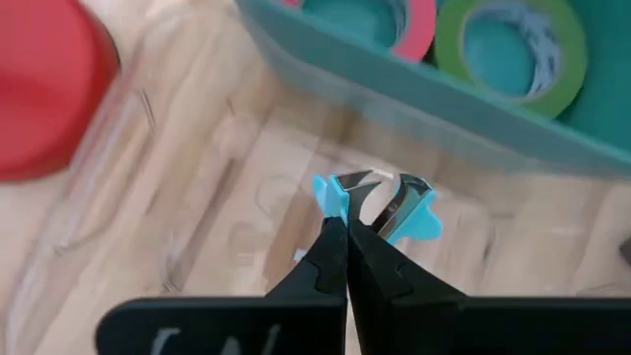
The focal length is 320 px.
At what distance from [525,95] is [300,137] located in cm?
17.6

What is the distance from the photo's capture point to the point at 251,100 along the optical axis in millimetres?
229

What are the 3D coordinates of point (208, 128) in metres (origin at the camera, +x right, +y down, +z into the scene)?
(-0.077, -0.036, 0.225)

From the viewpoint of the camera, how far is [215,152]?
224 mm

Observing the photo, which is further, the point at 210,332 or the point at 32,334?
the point at 32,334

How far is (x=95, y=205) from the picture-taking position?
0.211 meters

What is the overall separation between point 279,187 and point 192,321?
0.631ft

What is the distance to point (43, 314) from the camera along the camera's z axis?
200 millimetres

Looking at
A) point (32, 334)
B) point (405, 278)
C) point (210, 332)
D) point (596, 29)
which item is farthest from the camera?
point (596, 29)

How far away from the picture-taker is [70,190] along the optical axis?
20.9 centimetres

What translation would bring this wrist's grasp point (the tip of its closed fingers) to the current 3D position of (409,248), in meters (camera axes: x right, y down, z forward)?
(0.056, 0.030, 0.122)

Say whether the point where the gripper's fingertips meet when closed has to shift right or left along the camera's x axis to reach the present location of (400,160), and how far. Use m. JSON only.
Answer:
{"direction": "right", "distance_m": 0.051}

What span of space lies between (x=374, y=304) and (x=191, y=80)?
0.696ft

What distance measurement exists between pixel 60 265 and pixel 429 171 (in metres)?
0.259

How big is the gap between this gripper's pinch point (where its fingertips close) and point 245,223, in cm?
12.8

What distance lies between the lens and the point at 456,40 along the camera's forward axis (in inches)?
8.92

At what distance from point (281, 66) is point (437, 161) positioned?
13.2 centimetres

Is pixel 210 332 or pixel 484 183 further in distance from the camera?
pixel 484 183

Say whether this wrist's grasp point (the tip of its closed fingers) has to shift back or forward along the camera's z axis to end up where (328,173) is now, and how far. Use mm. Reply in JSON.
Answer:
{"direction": "forward", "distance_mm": 121}

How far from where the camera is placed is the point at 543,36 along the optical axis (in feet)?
0.780

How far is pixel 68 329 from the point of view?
0.200 m

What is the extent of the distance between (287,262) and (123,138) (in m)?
0.142

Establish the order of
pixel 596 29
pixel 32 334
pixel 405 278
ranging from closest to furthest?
pixel 405 278
pixel 32 334
pixel 596 29

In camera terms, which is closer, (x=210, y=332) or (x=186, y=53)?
(x=210, y=332)

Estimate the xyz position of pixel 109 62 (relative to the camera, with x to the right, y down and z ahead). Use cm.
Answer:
(-14.3, -8.1, 21.7)

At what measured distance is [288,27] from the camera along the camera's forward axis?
0.458ft

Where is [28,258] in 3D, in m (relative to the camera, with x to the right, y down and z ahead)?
(-0.185, 0.050, 0.202)
